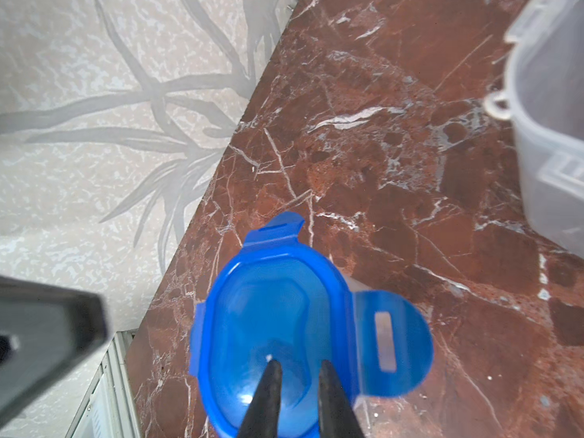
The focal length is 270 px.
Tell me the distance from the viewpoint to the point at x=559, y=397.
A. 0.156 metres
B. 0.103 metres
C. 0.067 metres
A.
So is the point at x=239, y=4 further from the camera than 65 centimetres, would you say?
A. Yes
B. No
B.
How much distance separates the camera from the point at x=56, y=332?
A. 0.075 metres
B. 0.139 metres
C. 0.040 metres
A.
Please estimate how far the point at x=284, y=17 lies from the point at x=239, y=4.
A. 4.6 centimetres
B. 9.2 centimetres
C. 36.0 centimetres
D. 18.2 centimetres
B.
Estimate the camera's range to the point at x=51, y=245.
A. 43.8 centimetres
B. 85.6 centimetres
A.
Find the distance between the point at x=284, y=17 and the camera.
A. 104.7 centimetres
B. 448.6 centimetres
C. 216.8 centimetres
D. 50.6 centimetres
D.
